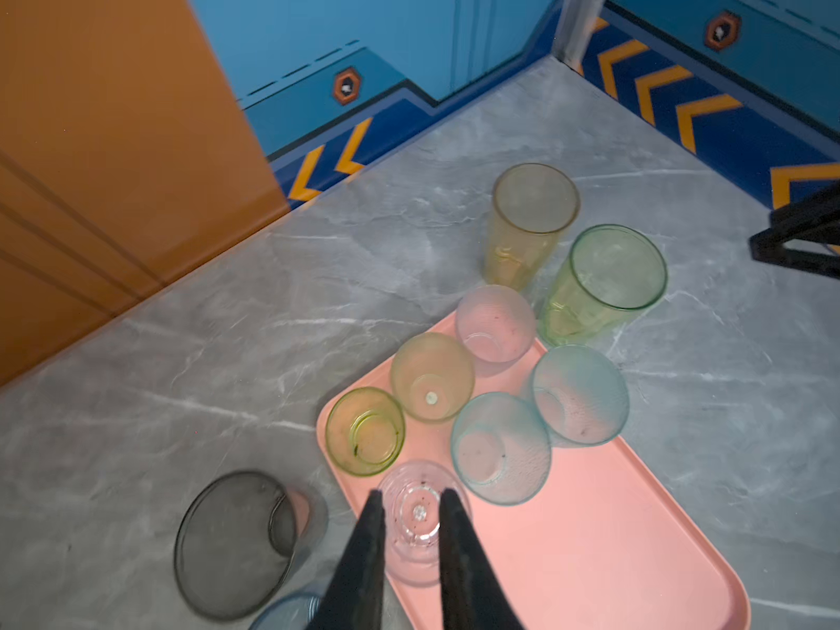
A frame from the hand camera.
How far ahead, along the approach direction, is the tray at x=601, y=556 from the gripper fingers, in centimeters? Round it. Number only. 14
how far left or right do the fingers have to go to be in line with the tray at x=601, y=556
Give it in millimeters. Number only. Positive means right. 183
